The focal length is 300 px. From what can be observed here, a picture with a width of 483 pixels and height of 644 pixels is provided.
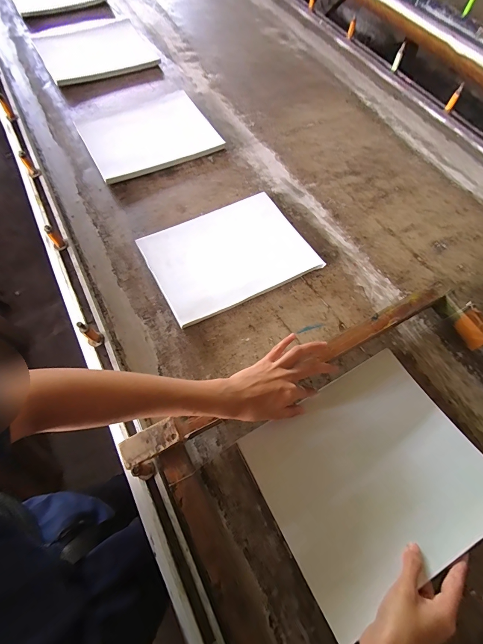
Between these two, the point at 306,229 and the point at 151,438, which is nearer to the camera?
the point at 151,438

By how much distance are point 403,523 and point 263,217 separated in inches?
20.51

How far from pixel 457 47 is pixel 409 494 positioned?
1.319 meters

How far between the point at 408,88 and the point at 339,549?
3.237 ft

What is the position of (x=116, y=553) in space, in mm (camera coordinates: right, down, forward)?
(-157, 291, 378)

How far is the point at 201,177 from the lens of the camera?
2.084 ft

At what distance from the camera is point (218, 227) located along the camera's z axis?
56.8 cm

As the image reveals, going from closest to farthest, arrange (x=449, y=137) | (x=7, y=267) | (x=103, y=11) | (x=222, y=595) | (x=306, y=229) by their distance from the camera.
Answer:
(x=222, y=595) → (x=306, y=229) → (x=449, y=137) → (x=103, y=11) → (x=7, y=267)

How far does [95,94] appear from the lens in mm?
744

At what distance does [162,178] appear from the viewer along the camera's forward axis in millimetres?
629

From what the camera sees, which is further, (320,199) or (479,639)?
(320,199)

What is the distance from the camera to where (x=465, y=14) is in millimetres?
925

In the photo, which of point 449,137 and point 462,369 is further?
point 449,137

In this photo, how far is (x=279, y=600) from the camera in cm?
34.7

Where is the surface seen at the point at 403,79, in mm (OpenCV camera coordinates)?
(413, -617, 763)

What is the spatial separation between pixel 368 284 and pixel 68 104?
81.3cm

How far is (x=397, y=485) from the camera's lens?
0.379 metres

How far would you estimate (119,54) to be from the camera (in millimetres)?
798

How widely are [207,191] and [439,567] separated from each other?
673 mm

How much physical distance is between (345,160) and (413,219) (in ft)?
0.679

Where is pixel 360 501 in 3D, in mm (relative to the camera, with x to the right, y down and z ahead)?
(149, 224, 375)

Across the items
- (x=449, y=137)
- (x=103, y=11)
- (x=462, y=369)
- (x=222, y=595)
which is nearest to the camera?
(x=222, y=595)

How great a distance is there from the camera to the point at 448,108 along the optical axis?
698 millimetres
